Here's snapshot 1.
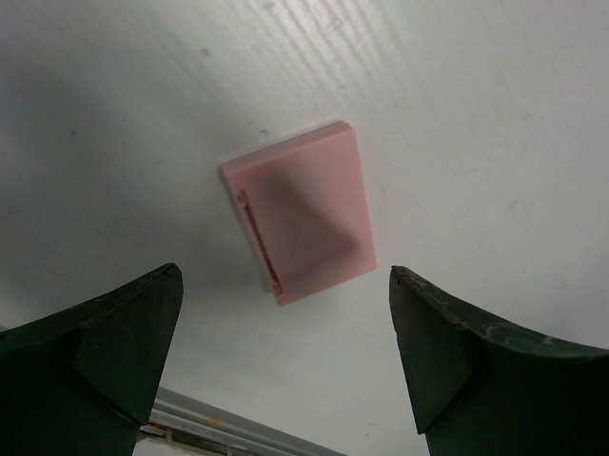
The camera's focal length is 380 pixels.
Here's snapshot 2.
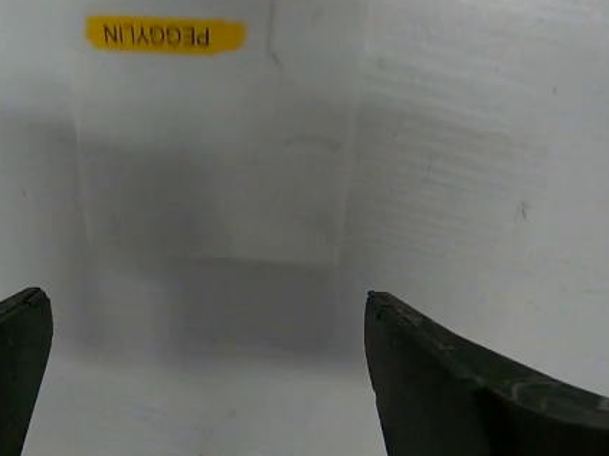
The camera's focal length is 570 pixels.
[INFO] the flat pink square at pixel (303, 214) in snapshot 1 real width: 5.2 cm
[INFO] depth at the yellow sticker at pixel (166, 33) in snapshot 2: 15.0 cm
